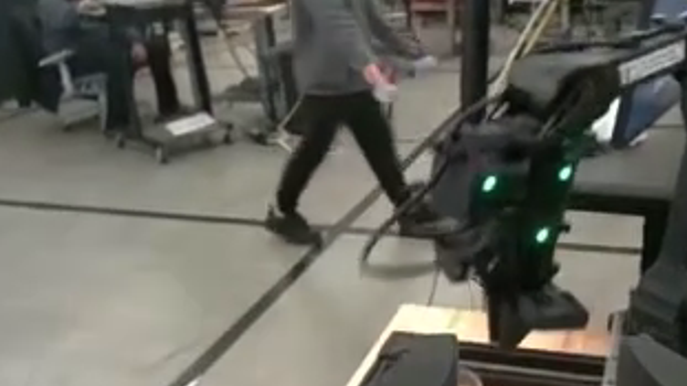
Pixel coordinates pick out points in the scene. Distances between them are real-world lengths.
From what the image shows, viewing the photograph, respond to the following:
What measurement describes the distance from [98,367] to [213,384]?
0.501m

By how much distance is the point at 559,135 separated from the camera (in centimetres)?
55.5

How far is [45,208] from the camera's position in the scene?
4.581 meters

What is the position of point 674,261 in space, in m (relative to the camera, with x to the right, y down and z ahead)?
(0.364, 0.074, 0.738)

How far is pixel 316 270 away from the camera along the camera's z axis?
342.1cm

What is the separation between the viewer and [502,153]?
55.0 centimetres

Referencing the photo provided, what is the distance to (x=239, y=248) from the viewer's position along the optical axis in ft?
12.249

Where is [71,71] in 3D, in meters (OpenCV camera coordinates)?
(-1.987, -0.894, 5.871)

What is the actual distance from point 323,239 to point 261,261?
1.111ft

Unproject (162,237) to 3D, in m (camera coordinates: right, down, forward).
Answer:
(-0.927, 0.241, 3.985)

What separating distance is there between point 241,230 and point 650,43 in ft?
11.301

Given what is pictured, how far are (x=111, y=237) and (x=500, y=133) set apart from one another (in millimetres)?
3752

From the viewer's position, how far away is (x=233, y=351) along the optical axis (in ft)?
9.290

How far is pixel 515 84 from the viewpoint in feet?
1.965

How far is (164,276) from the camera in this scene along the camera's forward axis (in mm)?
3517

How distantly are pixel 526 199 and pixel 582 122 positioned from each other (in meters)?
0.077

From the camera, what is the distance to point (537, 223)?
0.583 m
